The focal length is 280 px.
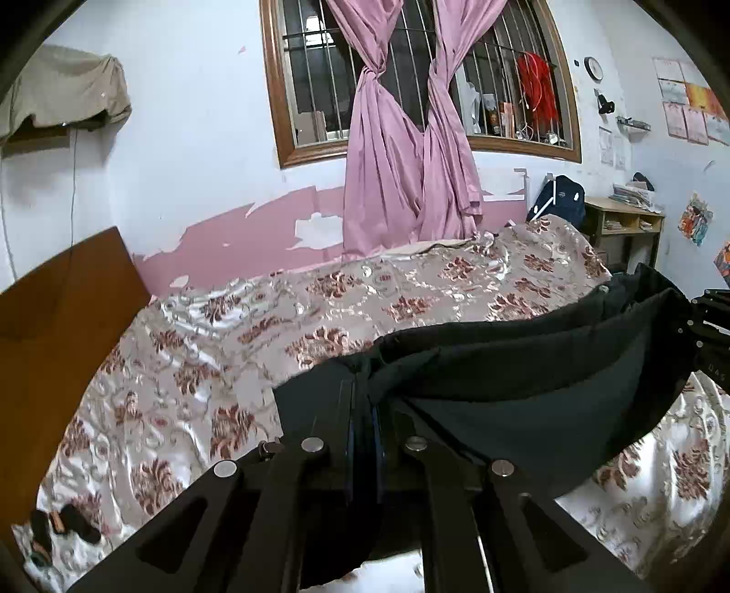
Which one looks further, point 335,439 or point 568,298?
point 568,298

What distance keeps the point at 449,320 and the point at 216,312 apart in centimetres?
78.6

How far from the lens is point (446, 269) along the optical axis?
972mm

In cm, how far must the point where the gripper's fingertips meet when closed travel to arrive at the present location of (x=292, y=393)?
35.3

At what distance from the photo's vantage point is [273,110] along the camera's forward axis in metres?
0.900

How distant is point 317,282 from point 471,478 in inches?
36.77

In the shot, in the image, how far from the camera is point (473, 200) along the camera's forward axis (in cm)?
112.7

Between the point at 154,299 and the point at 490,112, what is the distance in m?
1.959

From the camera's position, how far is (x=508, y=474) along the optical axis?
60 mm

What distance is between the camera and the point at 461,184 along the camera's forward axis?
1084 millimetres

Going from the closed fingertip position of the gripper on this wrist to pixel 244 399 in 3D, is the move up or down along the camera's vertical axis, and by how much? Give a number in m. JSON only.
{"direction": "down", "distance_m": 0.125}

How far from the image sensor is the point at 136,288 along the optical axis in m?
0.996

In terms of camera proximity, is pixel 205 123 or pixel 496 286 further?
pixel 205 123

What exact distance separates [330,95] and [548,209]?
1.189 meters

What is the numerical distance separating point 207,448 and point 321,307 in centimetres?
48.9

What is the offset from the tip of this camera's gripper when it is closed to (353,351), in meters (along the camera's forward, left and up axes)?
(0.471, 0.014, -0.037)

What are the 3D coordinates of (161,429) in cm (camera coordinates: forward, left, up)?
(52.0, 48.5, -27.5)

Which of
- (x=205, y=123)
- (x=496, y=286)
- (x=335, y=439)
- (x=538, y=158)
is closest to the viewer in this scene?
(x=335, y=439)

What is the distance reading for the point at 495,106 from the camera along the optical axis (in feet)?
3.353

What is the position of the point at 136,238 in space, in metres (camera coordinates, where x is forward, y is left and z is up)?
(1.012, 1.094, 0.385)

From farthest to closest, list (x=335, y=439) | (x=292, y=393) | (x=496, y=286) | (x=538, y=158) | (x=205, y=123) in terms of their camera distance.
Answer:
(x=538, y=158)
(x=205, y=123)
(x=496, y=286)
(x=292, y=393)
(x=335, y=439)

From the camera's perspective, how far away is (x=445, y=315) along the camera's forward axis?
2.159ft

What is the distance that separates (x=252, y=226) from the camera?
1130 mm

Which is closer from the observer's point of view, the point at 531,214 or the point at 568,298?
the point at 568,298

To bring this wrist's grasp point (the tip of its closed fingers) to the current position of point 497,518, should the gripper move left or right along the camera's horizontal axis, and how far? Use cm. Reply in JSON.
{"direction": "right", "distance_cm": 3.3}

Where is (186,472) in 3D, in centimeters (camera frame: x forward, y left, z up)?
(42.6, 35.2, -31.4)

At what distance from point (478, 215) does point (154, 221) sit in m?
1.575
